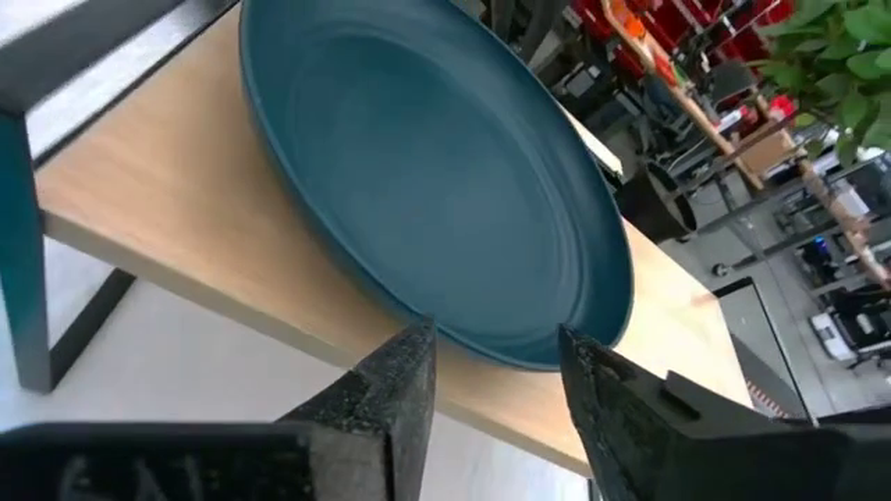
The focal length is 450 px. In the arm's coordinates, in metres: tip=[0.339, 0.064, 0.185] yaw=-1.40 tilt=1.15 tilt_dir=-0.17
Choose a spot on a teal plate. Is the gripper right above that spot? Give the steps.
Teal plate: pixel (433, 183)
Going straight down, the gripper lands at: (393, 390)
Error right in the image: about 0.009 m
Error up in the image: about 0.095 m
Image right, in the arm's axes = (cos(yaw), sin(yaw)) = (cos(-1.40), sin(-1.40)) = (0.170, -0.985)
Image up, in the arm's axes = (-sin(yaw), cos(yaw)) = (0.985, 0.170)
Move = error right * image right + error up * image up = 0.009 * (0.170, -0.985) + 0.095 * (0.985, 0.170) = (0.095, 0.007) m
Target = tip + move = (0.339, 0.064) + (0.095, 0.007) = (0.434, 0.071) m
Length of the move = sqrt(0.095^2 + 0.007^2) = 0.095 m
Lined up (within 0.02 m)? 0.095 >= 0.02, so no
